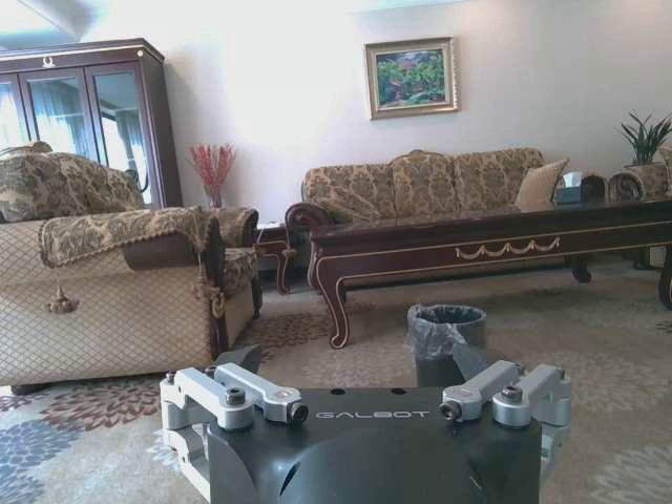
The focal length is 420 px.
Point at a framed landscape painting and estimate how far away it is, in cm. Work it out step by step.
Location: (412, 72)
Edge pixels: (369, 81), (454, 74)
Span in the image = sqrt((454 - 369)**2 + (81 - 74)**2) = 85 px
Actual span ~ 76.2 cm
Distance = focal length * actual span / span in the image = 420 * 76.2 / 85 = 376.5 cm
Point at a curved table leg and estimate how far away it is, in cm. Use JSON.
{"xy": [580, 273], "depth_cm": 250.5}
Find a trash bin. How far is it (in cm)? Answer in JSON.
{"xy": [446, 333], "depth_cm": 114.2}
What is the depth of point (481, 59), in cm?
364.9
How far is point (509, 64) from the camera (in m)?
3.655
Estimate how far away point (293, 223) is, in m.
2.845
